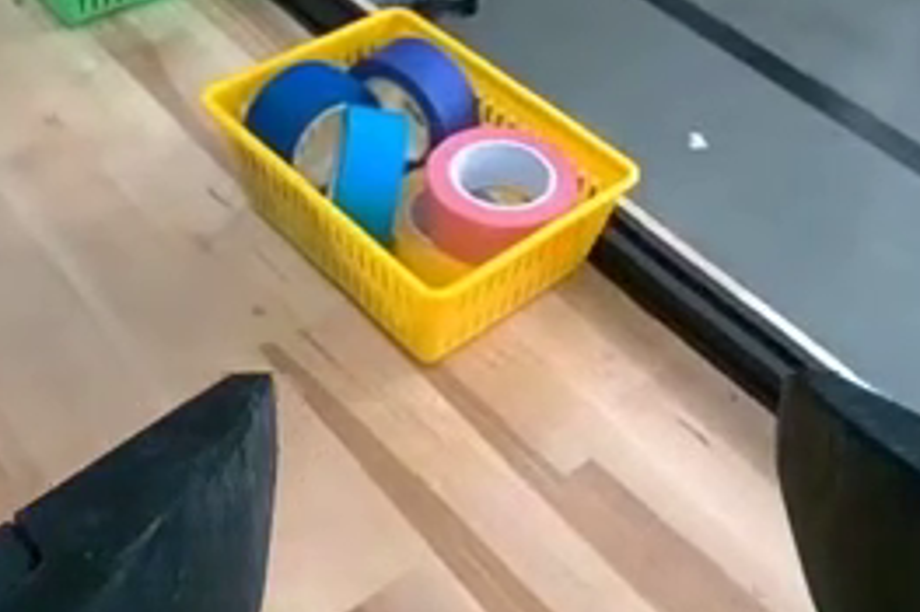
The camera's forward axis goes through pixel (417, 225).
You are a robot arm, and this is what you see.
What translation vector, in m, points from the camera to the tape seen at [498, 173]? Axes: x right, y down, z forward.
0.024, -0.019, 0.456
